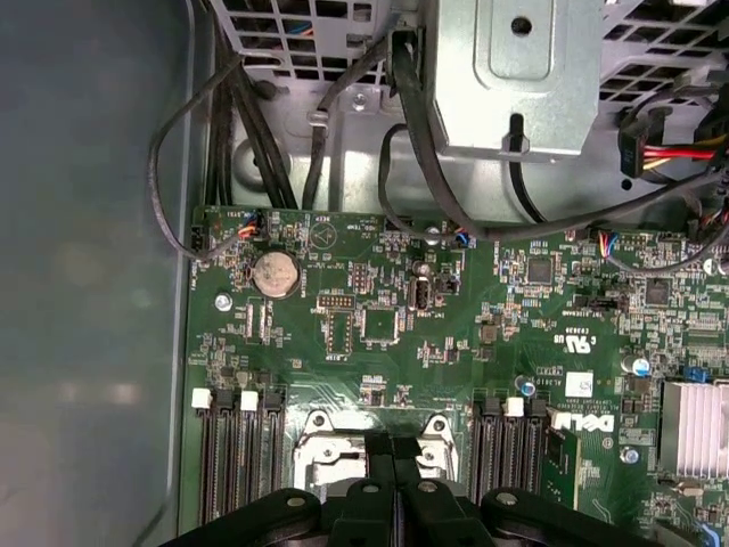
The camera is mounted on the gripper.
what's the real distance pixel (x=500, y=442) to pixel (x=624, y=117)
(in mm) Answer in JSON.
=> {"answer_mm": 171}
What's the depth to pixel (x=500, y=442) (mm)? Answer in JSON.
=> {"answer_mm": 209}
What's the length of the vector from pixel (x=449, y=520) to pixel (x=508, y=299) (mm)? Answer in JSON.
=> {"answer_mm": 136}
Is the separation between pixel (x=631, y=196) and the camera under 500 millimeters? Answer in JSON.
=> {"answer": true}
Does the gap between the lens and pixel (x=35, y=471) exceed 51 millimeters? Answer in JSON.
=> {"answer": true}
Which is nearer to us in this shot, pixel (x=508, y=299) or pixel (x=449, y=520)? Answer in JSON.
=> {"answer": "pixel (x=449, y=520)"}
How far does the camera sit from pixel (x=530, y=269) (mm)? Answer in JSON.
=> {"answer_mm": 211}
